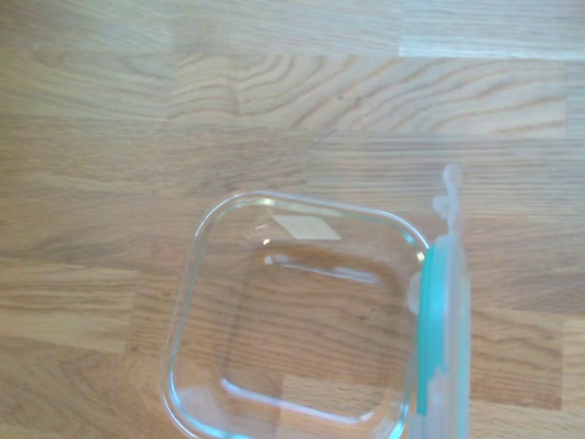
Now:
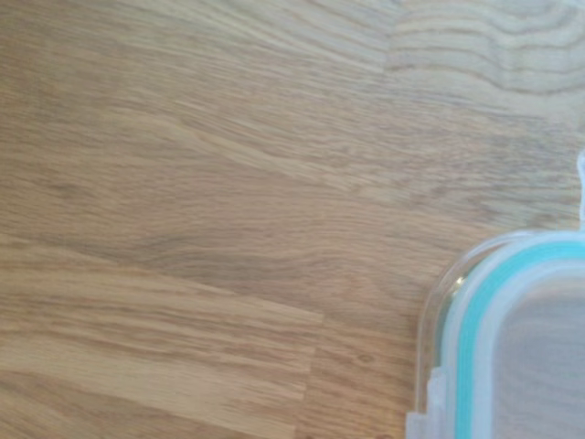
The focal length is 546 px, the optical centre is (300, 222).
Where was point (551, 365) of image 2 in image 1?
[279, 278]
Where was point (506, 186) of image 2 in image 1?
[246, 172]
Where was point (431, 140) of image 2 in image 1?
[197, 154]
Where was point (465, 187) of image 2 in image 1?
[220, 178]
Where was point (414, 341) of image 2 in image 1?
[195, 278]
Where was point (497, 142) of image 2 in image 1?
[238, 147]
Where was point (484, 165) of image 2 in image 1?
[231, 162]
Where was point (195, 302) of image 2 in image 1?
[64, 275]
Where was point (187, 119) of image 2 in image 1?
[56, 171]
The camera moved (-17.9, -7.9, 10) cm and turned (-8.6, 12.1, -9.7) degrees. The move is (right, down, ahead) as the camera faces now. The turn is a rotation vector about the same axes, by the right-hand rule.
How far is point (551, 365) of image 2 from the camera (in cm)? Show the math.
Same point in image 1: (279, 278)
Lens distortion: small
With the camera's turn undone = (279, 278) rotated by (8.6, -12.1, 9.7) degrees = (159, 182)
Disparity in x = 159 - 551 = -392 px
Pixels from centre = 159 - 300 = -141 px
Depth = (focal length * move right - pixels from centre * move ahead) / disparity = (546 * (-17.9) - (-141) * 10) / (-392) = (-9773.4 - (-1410)) / (-392) = -8363.4 / (-392) = 21.3 cm
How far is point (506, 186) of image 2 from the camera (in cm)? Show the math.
Same point in image 1: (246, 172)
Lens distortion: small
With the camera's turn undone = (246, 172) rotated by (8.6, -12.1, 9.7) degrees = (140, 64)
Disparity in x = 140 - 506 = -366 px
Pixels from centre = 140 - 300 = -160 px
Depth = (focal length * move right - pixels from centre * move ahead) / disparity = (546 * (-17.9) - (-160) * 10) / (-366) = (-9773.4 - (-1600)) / (-366) = -8173.4 / (-366) = 22.3 cm
